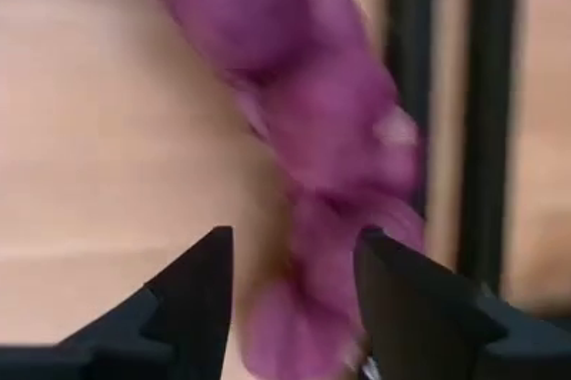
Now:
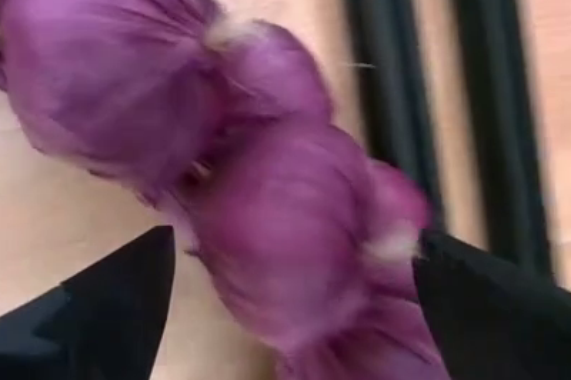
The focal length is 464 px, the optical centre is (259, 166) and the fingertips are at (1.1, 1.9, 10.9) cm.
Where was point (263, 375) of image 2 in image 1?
[281, 237]
